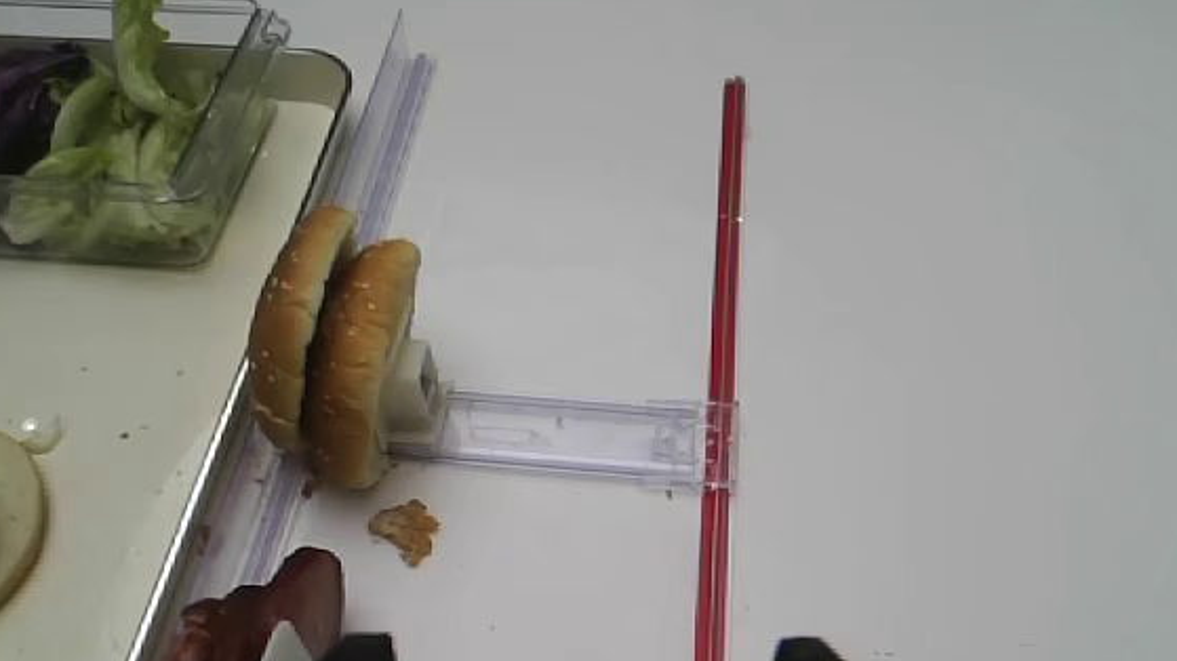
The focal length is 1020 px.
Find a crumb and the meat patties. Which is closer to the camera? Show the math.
Crumb: pixel (409, 527), depth ≈ 38.0 cm
Meat patties: pixel (245, 651), depth ≈ 29.6 cm
Depths: 29.6 < 38.0
Answer: meat patties
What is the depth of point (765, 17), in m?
0.561
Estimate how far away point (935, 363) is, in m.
0.422
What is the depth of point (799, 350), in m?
0.426
